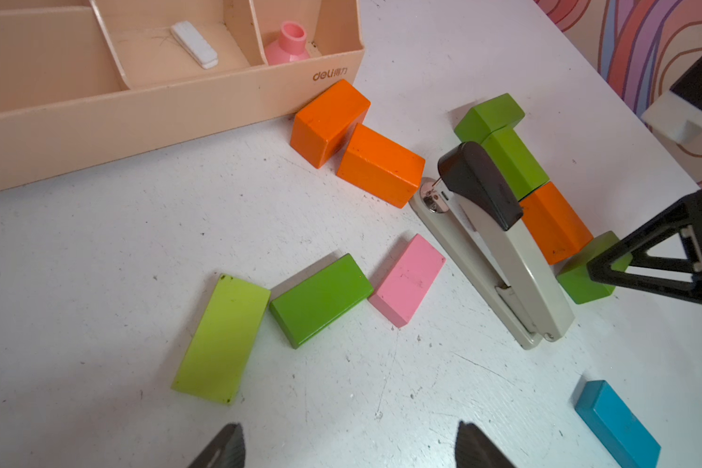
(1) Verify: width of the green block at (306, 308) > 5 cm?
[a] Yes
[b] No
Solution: b
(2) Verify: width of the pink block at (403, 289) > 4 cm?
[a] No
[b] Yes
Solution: a
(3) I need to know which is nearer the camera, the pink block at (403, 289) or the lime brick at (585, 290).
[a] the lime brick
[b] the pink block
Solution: b
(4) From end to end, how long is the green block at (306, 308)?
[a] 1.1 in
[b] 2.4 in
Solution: b
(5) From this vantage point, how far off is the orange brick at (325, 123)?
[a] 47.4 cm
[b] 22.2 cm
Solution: b
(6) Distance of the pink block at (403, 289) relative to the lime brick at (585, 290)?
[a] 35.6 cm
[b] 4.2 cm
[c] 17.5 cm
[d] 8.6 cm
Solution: c
